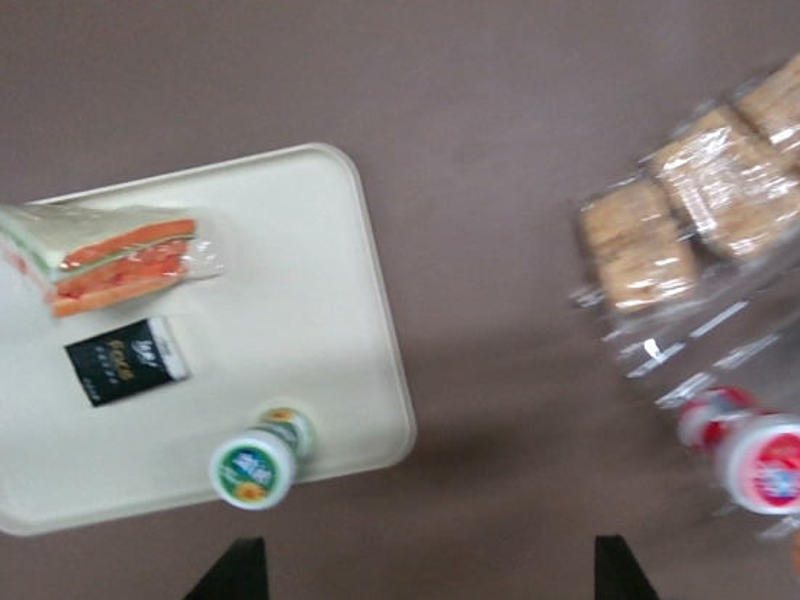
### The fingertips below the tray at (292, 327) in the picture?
Yes.

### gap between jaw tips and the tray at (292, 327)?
Around 34.1 centimetres.

